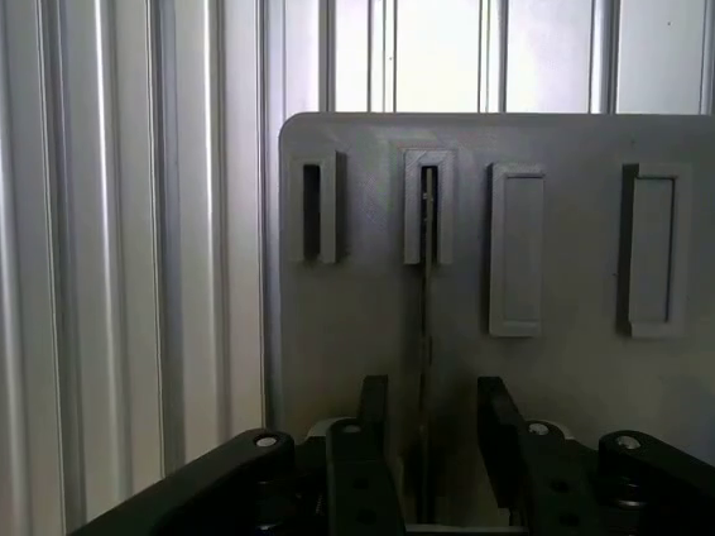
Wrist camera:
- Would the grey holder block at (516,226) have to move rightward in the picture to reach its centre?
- no
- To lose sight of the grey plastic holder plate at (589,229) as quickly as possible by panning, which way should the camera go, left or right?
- left
